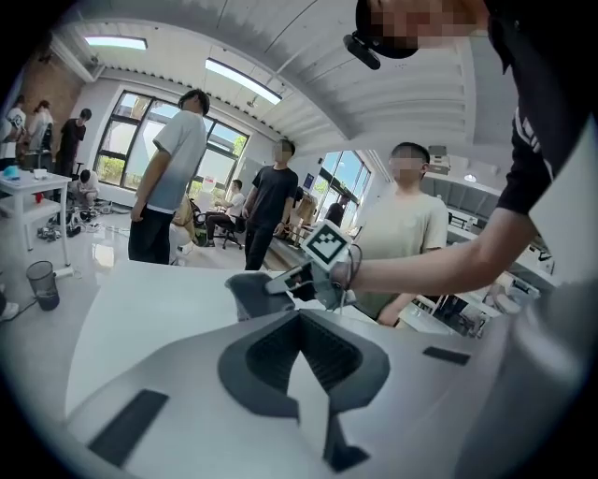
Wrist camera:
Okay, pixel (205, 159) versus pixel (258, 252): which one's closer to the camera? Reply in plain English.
Of the two, pixel (205, 159) and pixel (258, 252), the one nearest the camera is pixel (258, 252).
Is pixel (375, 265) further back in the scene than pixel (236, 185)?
no
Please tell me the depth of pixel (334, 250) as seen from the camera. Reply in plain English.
The depth of pixel (334, 250) is 23cm.
